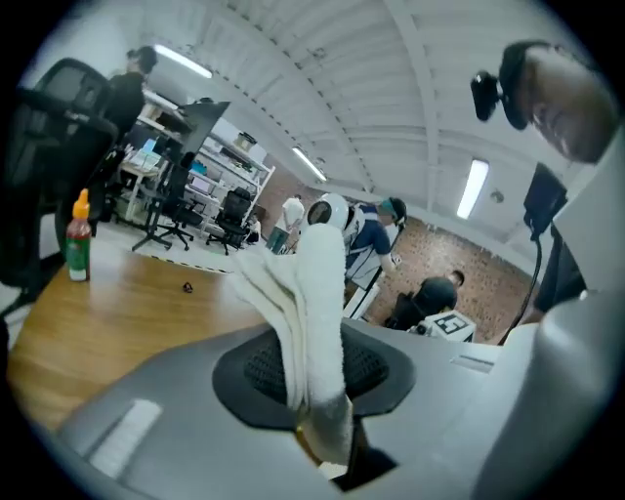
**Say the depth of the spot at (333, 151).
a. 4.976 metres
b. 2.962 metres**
b. 2.962 metres

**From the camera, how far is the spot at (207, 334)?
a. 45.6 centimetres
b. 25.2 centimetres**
b. 25.2 centimetres

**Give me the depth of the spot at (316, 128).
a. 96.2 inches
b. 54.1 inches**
a. 96.2 inches

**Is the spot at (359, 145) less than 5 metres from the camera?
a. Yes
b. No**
a. Yes

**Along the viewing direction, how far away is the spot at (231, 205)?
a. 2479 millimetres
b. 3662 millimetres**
a. 2479 millimetres

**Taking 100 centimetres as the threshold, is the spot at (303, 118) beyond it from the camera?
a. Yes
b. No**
a. Yes

